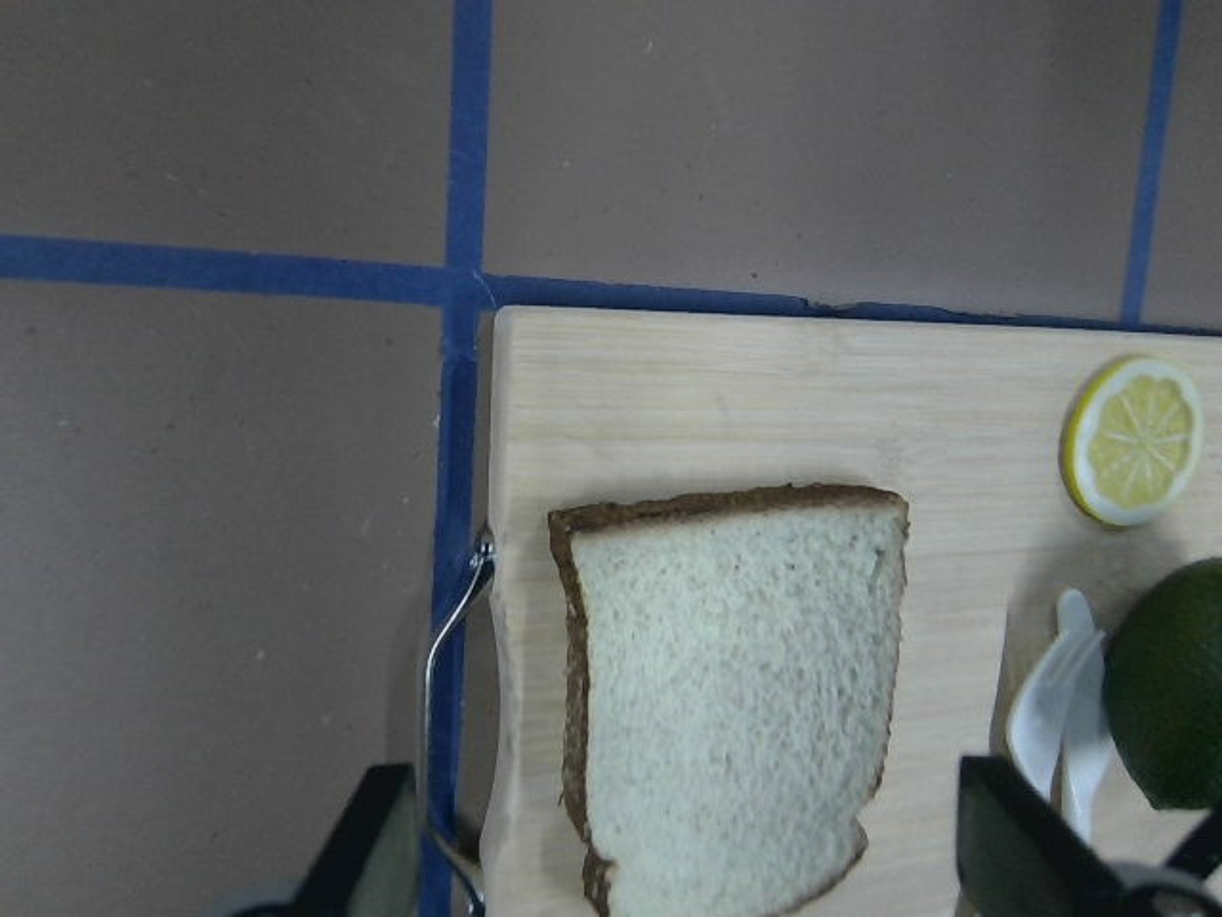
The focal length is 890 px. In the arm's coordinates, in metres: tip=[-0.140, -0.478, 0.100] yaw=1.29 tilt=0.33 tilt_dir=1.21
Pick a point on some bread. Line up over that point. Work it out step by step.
Bread: at (736, 616)
Going straight down, the gripper lands at: (549, 625)
Offset right in the picture ≈ 0.051 m
Offset up in the picture ≈ 0.000 m
Picture right, in the arm's axes = (cos(yaw), sin(yaw)) = (cos(1.29), sin(1.29)) = (0.277, 0.961)
Picture up, in the arm's axes = (-sin(yaw), cos(yaw)) = (-0.961, 0.277)
Move = offset right × picture right + offset up × picture up = 0.051 × (0.277, 0.961) + 0.000 × (-0.961, 0.277) = (0.014, 0.049) m
New position = tip + move = (-0.140, -0.478) + (0.014, 0.049) = (-0.126, -0.429) m
Distance to move = √(0.014² + 0.049²) = 0.051 m
Lined up before the move (within 0.02 m)? 0.051 ≥ 0.02, so no
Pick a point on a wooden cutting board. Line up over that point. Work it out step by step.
Wooden cutting board: at (617, 405)
Going straight down, the gripper lands at: (549, 625)
Offset right in the picture ≈ 0.020 m
Offset up in the picture ≈ 0.061 m
Picture right, in the arm's axes = (cos(yaw), sin(yaw)) = (cos(1.29), sin(1.29)) = (0.277, 0.961)
Picture up, in the arm's axes = (-sin(yaw), cos(yaw)) = (-0.961, 0.277)
Move = offset right × picture right + offset up × picture up = 0.020 × (0.277, 0.961) + 0.061 × (-0.961, 0.277) = (-0.053, 0.036) m
New position = tip + move = (-0.140, -0.478) + (-0.053, 0.036) = (-0.193, -0.442) m
Distance to move = √((-0.053)² + 0.036²) = 0.064 m
Lined up before the move (within 0.02 m)? 0.064 ≥ 0.02, so no
